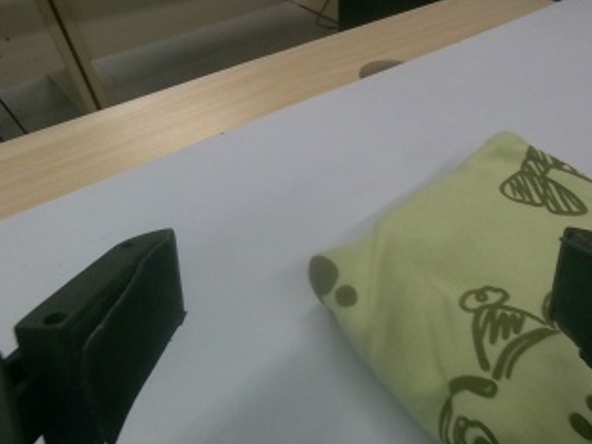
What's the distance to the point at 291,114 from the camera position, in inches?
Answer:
9.6
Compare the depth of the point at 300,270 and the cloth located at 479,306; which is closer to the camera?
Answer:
cloth located at 479,306
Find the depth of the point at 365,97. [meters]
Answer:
0.252
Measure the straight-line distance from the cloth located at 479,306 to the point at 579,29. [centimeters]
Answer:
30.9
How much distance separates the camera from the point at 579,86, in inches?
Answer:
10.0
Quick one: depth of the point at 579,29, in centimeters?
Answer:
30.9
